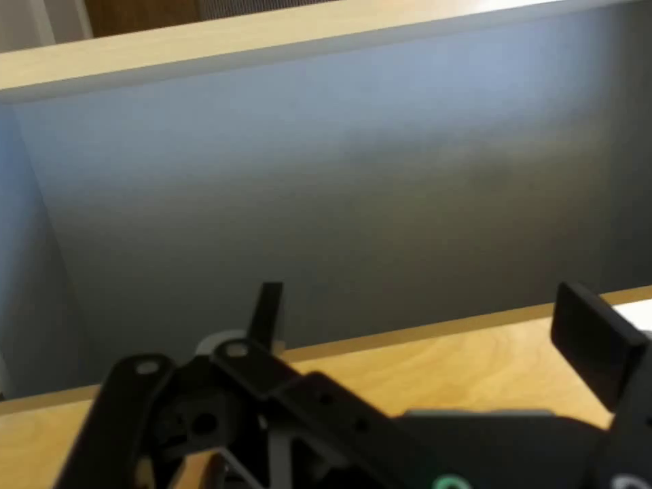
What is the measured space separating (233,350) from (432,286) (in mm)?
520

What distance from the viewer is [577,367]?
145 mm

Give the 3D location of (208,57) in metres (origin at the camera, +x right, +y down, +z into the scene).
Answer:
(-0.082, -0.130, 0.346)

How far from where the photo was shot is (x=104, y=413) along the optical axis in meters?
0.09

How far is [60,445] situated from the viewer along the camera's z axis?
37.8 cm

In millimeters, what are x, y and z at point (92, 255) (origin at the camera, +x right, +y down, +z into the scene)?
(-264, 12, 559)

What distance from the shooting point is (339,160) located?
1.821 feet

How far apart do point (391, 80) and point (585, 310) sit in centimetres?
43.9

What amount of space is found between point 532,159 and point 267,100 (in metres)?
0.31

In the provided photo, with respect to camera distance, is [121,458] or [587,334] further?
[587,334]

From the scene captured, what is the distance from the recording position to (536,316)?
0.39 meters

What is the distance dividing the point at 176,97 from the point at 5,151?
0.17m

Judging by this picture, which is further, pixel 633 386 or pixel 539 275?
pixel 539 275

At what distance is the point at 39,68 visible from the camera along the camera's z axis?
33.2cm

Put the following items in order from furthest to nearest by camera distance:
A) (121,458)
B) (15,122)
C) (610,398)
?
(15,122), (610,398), (121,458)

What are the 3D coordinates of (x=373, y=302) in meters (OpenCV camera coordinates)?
(0.058, 0.071, 0.609)

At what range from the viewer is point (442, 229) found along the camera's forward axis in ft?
1.94

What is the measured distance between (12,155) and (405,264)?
43.7cm

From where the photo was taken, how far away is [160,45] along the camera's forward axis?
0.34 meters

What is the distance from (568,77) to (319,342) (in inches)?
16.41

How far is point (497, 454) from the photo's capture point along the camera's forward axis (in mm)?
86

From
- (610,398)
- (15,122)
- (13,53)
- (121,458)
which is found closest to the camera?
(121,458)
